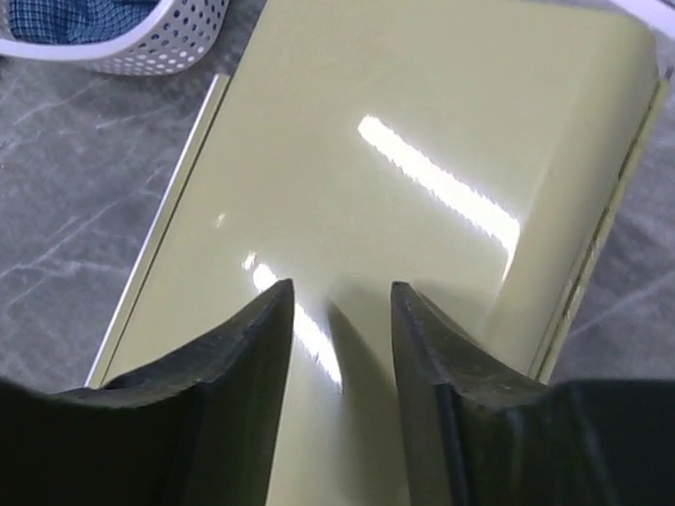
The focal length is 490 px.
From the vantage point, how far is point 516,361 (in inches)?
5.62

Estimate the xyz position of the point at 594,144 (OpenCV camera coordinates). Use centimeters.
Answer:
(7.5, -3.2, 13.9)

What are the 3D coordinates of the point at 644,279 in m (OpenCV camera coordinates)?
(0.196, 0.017, 0.304)

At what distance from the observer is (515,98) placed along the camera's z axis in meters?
0.149

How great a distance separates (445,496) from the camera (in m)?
0.066

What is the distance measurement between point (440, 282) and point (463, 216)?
0.071 feet

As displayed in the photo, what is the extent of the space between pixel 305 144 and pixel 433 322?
0.315 ft

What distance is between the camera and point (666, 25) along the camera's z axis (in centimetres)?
31.5

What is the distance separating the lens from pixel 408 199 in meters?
0.159

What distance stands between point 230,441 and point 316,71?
140 mm

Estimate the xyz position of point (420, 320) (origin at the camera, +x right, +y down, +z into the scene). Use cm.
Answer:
(1.8, 1.5, 10.9)

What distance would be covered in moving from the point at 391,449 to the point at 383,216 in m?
0.072

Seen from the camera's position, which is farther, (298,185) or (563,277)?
(298,185)

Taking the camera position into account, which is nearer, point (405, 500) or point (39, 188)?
point (405, 500)

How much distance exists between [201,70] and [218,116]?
26.0cm

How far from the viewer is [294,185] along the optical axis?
178 mm

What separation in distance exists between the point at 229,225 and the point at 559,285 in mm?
117

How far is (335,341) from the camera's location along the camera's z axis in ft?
0.533

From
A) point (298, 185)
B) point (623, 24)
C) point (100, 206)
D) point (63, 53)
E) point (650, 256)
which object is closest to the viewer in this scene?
point (623, 24)

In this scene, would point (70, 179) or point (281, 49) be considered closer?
point (281, 49)

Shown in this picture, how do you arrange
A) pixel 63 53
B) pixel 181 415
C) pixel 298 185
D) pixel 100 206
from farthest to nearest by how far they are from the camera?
1. pixel 100 206
2. pixel 63 53
3. pixel 298 185
4. pixel 181 415

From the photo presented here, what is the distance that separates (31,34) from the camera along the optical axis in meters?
0.431

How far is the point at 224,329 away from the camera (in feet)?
0.348
